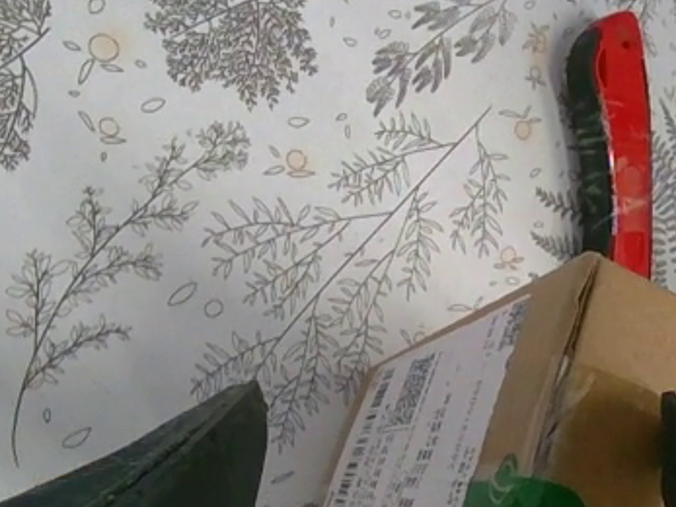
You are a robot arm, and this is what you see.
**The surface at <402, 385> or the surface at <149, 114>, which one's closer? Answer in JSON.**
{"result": "surface at <402, 385>"}

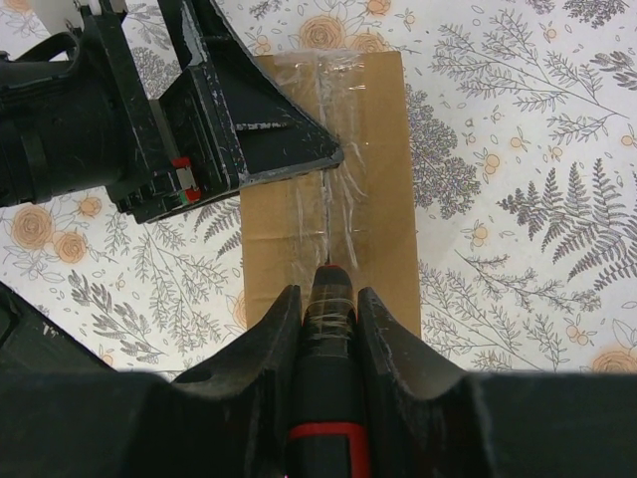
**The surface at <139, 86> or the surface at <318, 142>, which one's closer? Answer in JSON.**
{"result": "surface at <139, 86>"}

